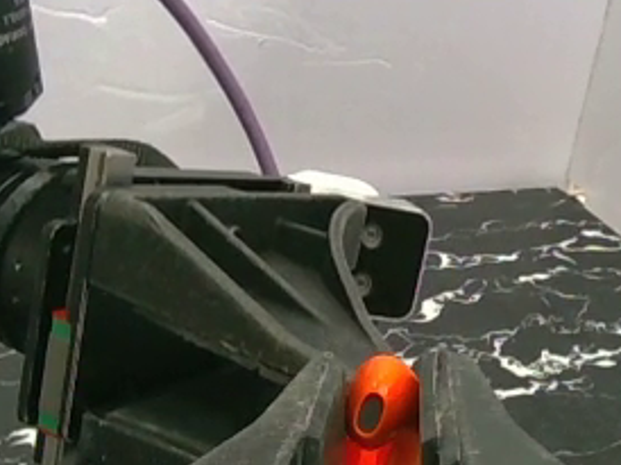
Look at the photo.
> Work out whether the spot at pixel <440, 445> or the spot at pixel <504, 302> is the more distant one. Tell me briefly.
The spot at pixel <504, 302> is farther.
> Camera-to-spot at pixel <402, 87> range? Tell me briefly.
Estimated at 780 mm.
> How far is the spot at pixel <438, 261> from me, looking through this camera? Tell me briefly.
The camera is 693 mm from the spot at pixel <438, 261>.
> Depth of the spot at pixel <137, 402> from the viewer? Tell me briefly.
I'd estimate 212 mm.
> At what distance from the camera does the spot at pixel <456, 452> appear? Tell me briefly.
94 mm from the camera.
